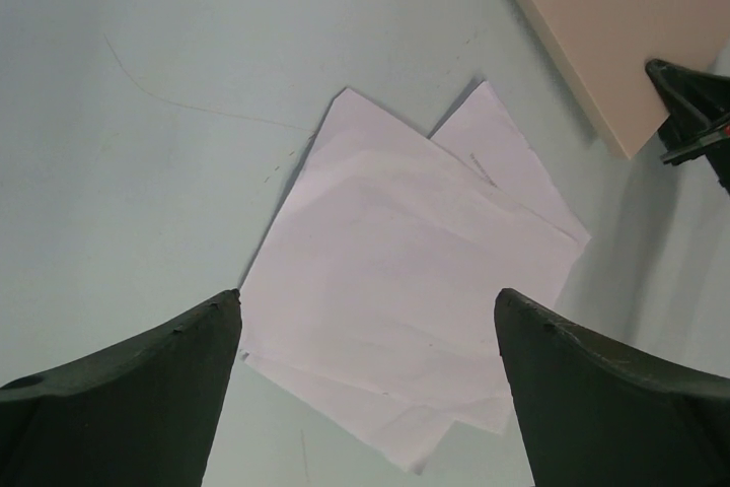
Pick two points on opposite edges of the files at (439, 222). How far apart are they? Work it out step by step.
Real span ≈ 31.1 cm
Opposite edges: (339, 425), (499, 103)
Span in the image = √((499 − 339)² + (425 − 103)²) = 360 px
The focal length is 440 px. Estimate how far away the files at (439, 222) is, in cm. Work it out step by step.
Depth = focal length × real span ÷ span in the image = 440 × 31.1 ÷ 360 = 38.0 cm
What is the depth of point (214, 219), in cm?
30.3
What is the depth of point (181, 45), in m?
0.277
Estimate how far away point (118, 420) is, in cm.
7.8
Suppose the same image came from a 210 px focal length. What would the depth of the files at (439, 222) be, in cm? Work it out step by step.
Depth = focal length × real span ÷ span in the image = 210 × 31.1 ÷ 360 = 18.1 cm
